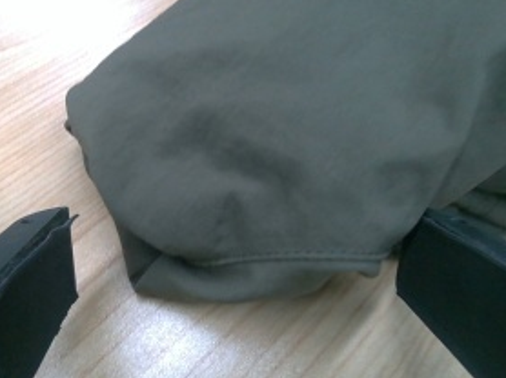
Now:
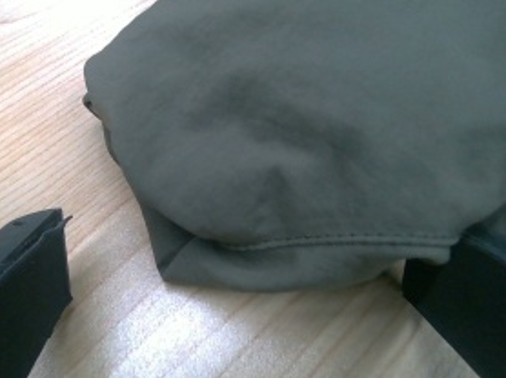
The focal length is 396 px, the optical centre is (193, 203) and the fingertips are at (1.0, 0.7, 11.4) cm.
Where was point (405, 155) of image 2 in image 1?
[337, 184]
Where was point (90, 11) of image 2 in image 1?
[75, 41]
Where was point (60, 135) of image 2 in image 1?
[44, 156]
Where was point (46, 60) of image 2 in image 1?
[33, 86]
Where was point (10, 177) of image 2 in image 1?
out of view
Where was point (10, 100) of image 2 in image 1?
out of view
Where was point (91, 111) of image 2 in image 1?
[73, 135]
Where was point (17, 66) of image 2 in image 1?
[5, 91]
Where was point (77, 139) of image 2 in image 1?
[59, 160]
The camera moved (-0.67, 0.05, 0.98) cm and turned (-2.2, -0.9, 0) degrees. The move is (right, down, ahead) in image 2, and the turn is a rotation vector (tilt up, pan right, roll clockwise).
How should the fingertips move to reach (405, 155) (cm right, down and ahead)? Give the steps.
Match in image 1: (337, 184)
Lens distortion: small
Corrected for the turn = (337, 184) rotated by (2.2, 0.9, 0) degrees = (344, 169)
Disparity in x = 344 - 405 = -61 px
Pixels from centre = 344 - 193 = 151 px
Depth = (focal length · move right - pixels from centre · move ahead) / disparity = (396 · (-0.67) - 151 · 0.98) / (-61) = (-265.32 - 147.98) / (-61) = -413.3 / (-61) = 6.8 cm
Right of the camera = (x - centre x) · depth / focal length = (405 - 193) · 6.8 / 396 = 3.6 cm
Down from the camera = (y - centre y) · depth / focal length = (155 - 203) · 6.8 / 396 = -0.8 cm
Offset = (right, down, depth) - fingertips = (3.6, -0.8, 6.8) - (1.0, 0.7, 11.4) = (2.6, -1.5, -4.6) cm
If I closed now, would that point be between the fingertips? no
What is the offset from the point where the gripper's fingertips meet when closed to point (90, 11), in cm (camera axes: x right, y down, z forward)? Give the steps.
Match in image 1: (75, 41)
Lens distortion: small
Corrected for the turn = (75, 41) rotated by (2.2, 0.9, 0) degrees = (80, 24)
Disparity in y = 24 - 11 = 13 px
Pixels from centre = 24 - 203 = -179 px
Depth = (focal length · move down - pixels from centre · move ahead) / disparity = (396 · 0.05 - (-179) · 0.98) / 13 = (19.8 - (-175.42)) / 13 = 195.22 / 13 = 15.0 cm
Right of the camera = (x - centre x) · depth / focal length = (90 - 193) · 15.0 / 396 = -3.9 cm
Down from the camera = (y - centre y) · depth / focal length = (11 - 203) · 15.0 / 396 = -7.3 cm
Offset = (right, down, depth) - fingertips = (-3.9, -7.3, 15.0) - (1.0, 0.7, 11.4) = (-4.9, -8.0, 3.6) cm
If I closed now, would that point be between the fingertips? no
